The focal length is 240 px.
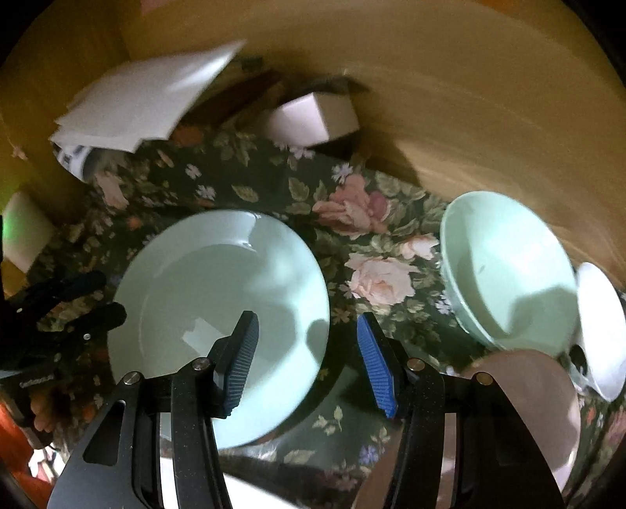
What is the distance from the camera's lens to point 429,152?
0.177 meters

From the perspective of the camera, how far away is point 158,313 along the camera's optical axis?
172 millimetres

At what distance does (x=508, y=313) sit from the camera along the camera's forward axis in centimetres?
15.0

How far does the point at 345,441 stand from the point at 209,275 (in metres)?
0.159

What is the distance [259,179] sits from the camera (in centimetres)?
15.2

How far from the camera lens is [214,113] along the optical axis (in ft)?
0.438

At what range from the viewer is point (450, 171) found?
0.180 meters

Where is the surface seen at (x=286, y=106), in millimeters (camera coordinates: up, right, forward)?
(100, -13, 136)

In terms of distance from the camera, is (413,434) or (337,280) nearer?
(413,434)

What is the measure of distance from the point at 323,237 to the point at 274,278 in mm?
53

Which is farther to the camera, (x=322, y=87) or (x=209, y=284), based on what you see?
(x=209, y=284)

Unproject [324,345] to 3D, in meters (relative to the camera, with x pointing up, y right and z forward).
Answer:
(-0.049, 0.010, 0.134)

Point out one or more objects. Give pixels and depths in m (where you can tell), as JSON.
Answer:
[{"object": "pink bowl", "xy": [524, 407]}, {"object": "white bowl", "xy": [603, 325]}, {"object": "mint bowl", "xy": [505, 266], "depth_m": 0.168}, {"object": "wooden back wall", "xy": [450, 98], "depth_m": 0.128}]

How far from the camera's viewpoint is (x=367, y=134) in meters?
0.194

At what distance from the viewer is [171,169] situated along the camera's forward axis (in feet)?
0.488

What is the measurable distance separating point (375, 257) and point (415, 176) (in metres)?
0.094

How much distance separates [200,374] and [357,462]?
117 mm

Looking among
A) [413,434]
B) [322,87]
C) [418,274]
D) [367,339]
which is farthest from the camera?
[418,274]
